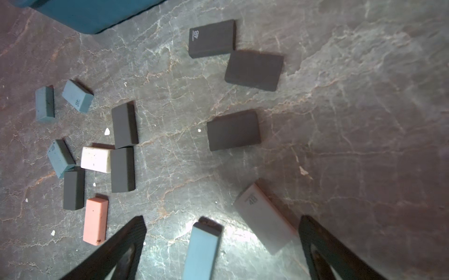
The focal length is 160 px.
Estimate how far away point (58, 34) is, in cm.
24.2
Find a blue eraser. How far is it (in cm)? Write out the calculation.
Position in the image: (201, 252)
Edges: (188, 247), (217, 253)
Apparent size = √((217 − 188)² + (253 − 247)²) = 30 px
Physical size ≈ 2.7 cm
Depth = focal length × physical size / apparent size = 160 × 2.7 / 30 = 14.4 cm
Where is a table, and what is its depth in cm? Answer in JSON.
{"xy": [364, 121], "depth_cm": 11.1}
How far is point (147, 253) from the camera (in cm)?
16.4
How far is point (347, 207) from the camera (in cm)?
11.1
